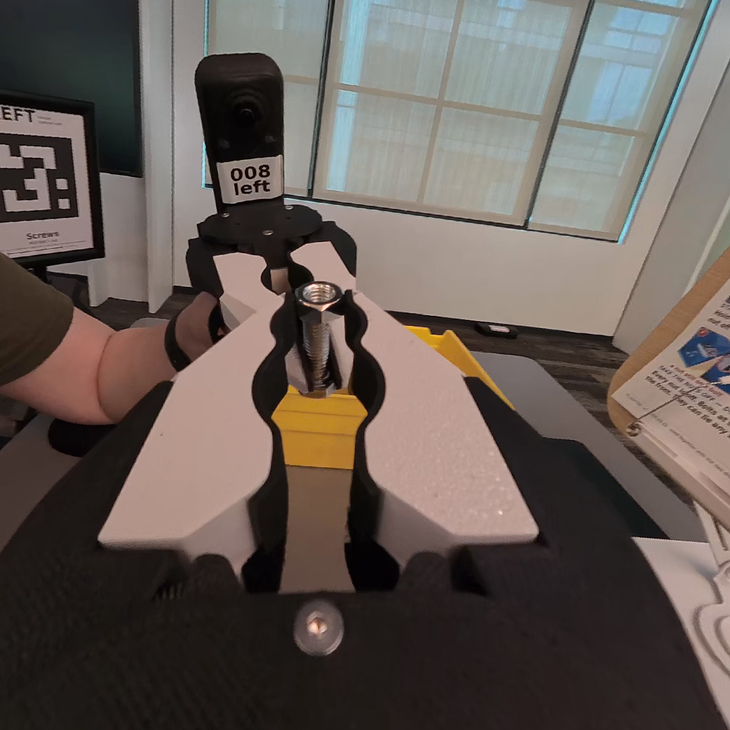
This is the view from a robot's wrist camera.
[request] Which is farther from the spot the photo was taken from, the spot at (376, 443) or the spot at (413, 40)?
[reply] The spot at (413, 40), I'd say.
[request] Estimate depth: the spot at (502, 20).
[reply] Looks like 2.501 meters.
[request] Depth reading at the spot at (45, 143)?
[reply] Maybe 0.693 meters.
